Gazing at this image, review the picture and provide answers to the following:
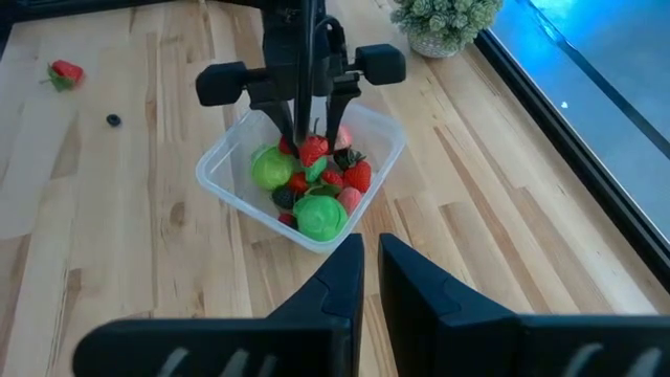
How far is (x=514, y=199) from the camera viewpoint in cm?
41.1

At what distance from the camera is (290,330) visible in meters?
0.035

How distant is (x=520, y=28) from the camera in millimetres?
2001

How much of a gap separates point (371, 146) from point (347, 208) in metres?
0.095

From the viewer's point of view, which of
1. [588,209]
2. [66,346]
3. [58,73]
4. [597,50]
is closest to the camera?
[66,346]

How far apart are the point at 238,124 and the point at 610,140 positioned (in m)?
1.847

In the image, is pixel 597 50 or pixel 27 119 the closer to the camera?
pixel 27 119

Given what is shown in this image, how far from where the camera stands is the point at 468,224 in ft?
1.285

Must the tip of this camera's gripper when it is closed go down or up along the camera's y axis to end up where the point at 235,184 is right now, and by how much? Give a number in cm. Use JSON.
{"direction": "up", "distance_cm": 2.5}

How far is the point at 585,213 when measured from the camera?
0.404 m

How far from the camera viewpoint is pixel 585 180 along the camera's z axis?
1.391 ft

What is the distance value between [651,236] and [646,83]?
1983 mm

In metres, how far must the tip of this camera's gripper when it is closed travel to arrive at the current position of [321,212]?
0.233

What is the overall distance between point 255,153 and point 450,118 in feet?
0.905

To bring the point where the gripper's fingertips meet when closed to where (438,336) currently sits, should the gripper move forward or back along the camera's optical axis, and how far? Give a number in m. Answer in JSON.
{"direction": "back", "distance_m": 0.051}

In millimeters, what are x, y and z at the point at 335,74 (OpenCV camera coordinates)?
(-2, -96, 283)

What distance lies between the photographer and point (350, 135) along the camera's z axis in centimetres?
40.8

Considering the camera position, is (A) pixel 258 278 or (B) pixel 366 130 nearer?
(A) pixel 258 278

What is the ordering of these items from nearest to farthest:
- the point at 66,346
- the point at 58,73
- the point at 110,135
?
1. the point at 66,346
2. the point at 110,135
3. the point at 58,73

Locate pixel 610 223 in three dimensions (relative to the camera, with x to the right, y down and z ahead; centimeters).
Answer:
(32.2, 3.9, 39.7)

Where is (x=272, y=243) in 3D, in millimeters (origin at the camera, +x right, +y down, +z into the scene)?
(-71, 58, 374)

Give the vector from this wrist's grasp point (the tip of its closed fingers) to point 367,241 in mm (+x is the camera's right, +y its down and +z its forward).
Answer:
(23, 38, 269)

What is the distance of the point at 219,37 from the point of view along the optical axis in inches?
22.60

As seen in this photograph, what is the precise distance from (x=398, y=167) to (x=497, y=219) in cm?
13.2

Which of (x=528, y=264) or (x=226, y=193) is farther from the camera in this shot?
(x=528, y=264)

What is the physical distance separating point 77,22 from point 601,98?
2135 mm

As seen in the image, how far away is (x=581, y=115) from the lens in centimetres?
165.7
